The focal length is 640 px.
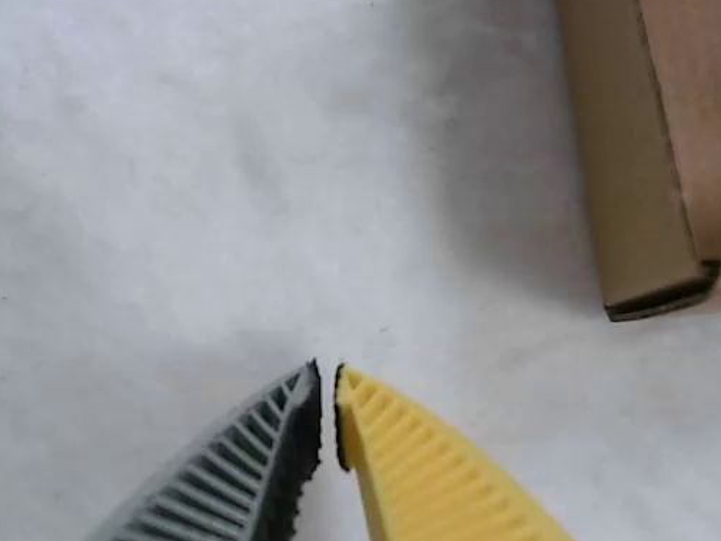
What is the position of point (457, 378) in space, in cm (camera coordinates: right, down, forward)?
(2.3, 2.5, 15.1)

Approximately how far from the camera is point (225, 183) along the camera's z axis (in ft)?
0.539

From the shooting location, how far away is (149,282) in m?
0.161

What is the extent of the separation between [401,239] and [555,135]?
0.046 m

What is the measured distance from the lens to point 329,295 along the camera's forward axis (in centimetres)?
15.7

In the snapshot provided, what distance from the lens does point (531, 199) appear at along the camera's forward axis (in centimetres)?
15.7

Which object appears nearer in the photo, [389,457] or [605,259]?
[389,457]

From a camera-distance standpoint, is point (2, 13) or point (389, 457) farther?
point (2, 13)

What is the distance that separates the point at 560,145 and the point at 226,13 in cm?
9.4

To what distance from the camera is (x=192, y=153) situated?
0.166 metres

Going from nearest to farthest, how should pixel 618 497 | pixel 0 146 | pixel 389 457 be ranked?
1. pixel 389 457
2. pixel 618 497
3. pixel 0 146

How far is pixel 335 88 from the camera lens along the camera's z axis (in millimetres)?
167

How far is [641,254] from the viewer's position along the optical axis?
0.124 meters

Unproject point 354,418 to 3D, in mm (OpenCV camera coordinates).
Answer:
(-1, 25, 111)

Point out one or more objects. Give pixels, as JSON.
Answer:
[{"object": "shallow brown cardboard box", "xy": [650, 136]}]

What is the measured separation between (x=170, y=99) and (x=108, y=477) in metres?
0.095

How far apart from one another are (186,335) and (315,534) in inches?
2.19

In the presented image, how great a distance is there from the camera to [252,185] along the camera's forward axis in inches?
6.44
